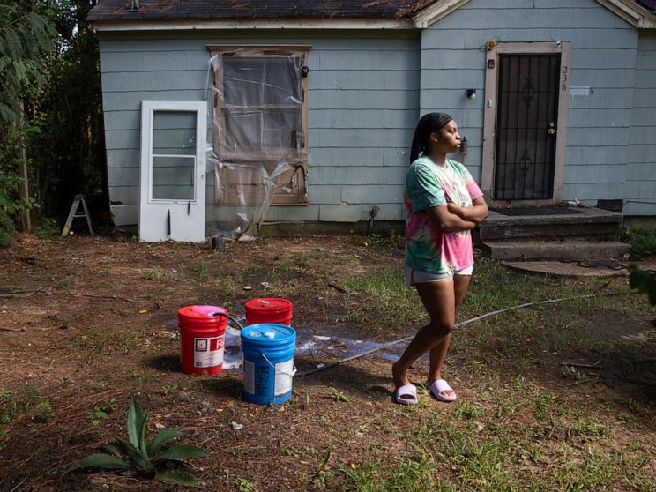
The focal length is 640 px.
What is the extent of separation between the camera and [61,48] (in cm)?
1092

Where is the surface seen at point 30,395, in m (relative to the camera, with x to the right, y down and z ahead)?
(-1.65, 0.83, 3.47)

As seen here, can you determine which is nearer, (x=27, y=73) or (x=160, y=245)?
(x=27, y=73)

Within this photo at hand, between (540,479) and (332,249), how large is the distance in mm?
5391

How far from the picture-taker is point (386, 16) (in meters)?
8.19

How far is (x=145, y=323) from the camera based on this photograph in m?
4.94

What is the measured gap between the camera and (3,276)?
6.27m

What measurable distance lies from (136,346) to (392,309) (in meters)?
2.16

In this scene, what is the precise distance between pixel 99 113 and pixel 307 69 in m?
3.87

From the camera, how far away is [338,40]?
8389 millimetres

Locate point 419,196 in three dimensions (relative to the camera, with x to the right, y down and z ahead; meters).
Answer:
(0.46, -0.25, 3.28)

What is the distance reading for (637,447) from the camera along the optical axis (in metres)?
3.21

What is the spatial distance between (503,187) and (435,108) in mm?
1434

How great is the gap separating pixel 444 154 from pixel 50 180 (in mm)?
7407

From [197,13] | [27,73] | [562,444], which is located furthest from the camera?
[197,13]

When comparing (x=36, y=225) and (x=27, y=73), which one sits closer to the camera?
(x=27, y=73)

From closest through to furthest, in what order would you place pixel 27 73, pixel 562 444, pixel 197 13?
pixel 562 444 < pixel 27 73 < pixel 197 13

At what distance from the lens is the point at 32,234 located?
8.26 metres

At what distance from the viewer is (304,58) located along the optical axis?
8401 mm

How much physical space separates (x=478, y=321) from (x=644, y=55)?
5662 millimetres

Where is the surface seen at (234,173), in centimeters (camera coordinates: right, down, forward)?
(-127, -99, 860)

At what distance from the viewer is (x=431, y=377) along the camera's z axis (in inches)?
148

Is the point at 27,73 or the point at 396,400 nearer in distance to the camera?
the point at 396,400
